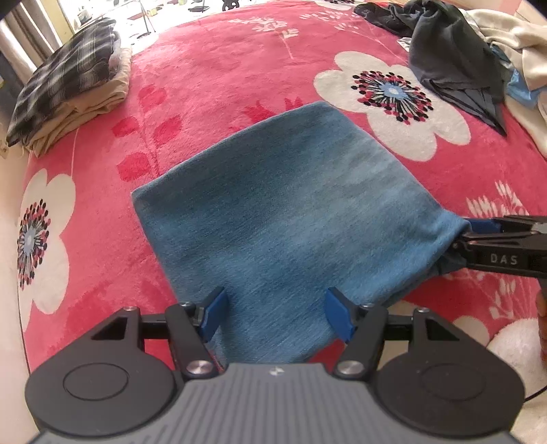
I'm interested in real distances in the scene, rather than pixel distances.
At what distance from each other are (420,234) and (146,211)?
226mm

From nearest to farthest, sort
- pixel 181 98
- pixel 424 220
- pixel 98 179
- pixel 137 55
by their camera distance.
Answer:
pixel 424 220
pixel 98 179
pixel 181 98
pixel 137 55

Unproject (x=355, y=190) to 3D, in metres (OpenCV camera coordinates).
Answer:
(0.070, -0.040, 0.216)

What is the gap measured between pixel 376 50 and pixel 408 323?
0.510 metres

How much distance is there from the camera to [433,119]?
11.55 inches

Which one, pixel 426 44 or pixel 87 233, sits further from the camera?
pixel 426 44

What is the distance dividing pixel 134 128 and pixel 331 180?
0.946 feet

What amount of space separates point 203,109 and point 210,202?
0.635 ft

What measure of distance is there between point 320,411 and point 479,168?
370 mm

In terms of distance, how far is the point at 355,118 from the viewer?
29.3cm

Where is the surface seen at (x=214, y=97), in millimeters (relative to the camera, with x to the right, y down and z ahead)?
(-86, -197, 321)

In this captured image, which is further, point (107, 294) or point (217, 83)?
point (217, 83)

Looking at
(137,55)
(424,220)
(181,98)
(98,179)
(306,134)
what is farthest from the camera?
(137,55)

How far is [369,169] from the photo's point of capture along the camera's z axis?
0.227 metres

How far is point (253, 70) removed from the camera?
13.58 inches

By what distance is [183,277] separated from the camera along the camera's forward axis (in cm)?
17.2

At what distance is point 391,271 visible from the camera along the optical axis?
179mm

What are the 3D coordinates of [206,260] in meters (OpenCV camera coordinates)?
(-0.049, 0.017, 0.181)

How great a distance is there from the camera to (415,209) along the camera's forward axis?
205 mm

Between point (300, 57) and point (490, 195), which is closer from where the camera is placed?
point (490, 195)

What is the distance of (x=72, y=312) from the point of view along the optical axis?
0.213 metres

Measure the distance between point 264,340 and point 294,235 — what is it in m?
0.082

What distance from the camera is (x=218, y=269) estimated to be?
178mm
